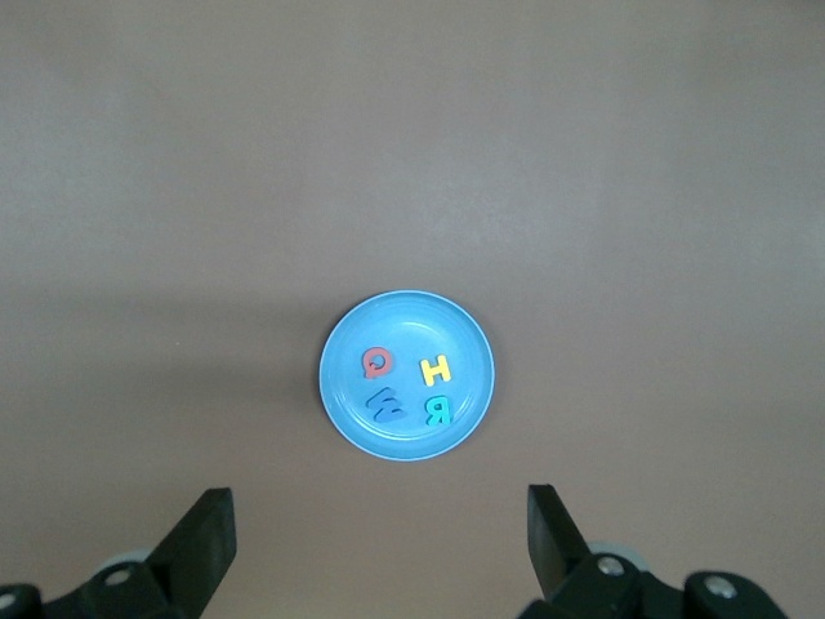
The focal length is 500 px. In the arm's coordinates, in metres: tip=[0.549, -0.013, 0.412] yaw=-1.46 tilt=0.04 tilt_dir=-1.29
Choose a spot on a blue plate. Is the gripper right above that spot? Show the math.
Blue plate: pixel (406, 323)
Spot straight below the gripper: (387, 325)
Offset right in the picture ≈ 0.021 m
Offset up in the picture ≈ 0.002 m
Picture right, in the arm's axes = (cos(yaw), sin(yaw)) = (cos(-1.46), sin(-1.46)) = (0.111, -0.994)
Picture up, in the arm's axes = (-sin(yaw), cos(yaw)) = (0.994, 0.111)
Move = offset right × picture right + offset up × picture up = 0.021 × (0.111, -0.994) + 0.002 × (0.994, 0.111) = (0.004, -0.021) m
Goal = tip + move = (0.549, -0.013) + (0.004, -0.021) = (0.553, -0.034) m
Distance to move = √(0.004² + (-0.021)²) = 0.021 m
Lined up (within 0.02 m)? 0.021 ≥ 0.02, so no
